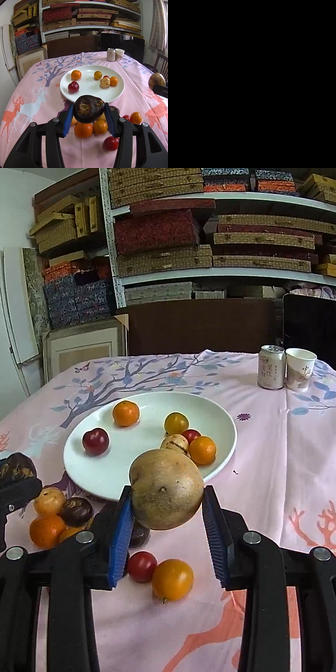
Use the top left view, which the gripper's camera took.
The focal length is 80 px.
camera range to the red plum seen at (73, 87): 27.9 cm
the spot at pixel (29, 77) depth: 43.6 cm
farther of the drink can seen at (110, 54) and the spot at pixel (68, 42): The spot at pixel (68, 42)
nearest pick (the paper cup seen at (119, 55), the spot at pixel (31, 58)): The paper cup seen at (119, 55)
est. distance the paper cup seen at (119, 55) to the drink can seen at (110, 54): 6.9 cm
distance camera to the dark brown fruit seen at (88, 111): 10.1 cm
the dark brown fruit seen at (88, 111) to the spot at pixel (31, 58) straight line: 137.9 cm
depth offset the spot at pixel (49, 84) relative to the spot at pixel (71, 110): 25.8 cm
